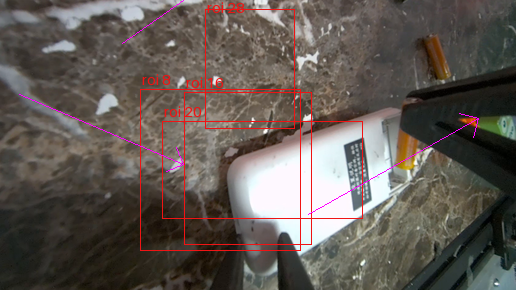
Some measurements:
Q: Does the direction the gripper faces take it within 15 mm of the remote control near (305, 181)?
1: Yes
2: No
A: 2
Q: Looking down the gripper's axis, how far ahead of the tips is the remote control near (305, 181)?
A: 19 mm.
